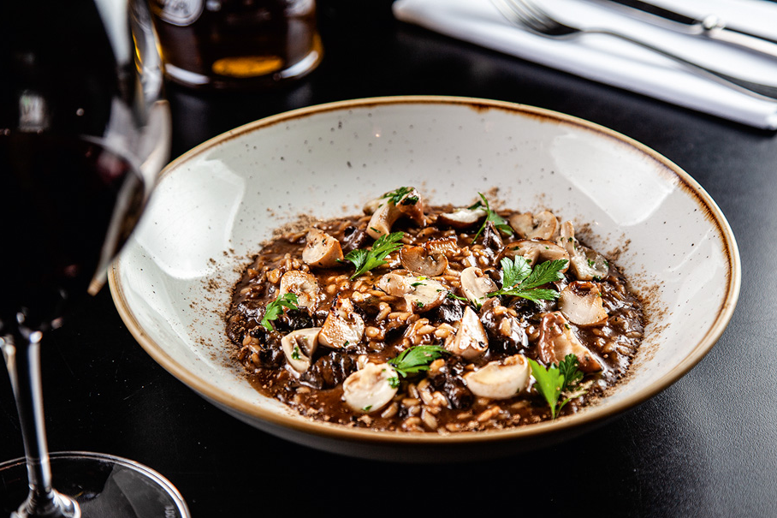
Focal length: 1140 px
object length the sliced mushroom near (534, 251) (cm) = 3
the green herb garnish near (529, 278) tip-to-tip length (cm) = 3
physical length of the mushroom risotto near (435, 317) (cm) = 16
3D dist the sliced mushroom near (534, 251) to the green herb garnish near (529, 278) (cm) = 2
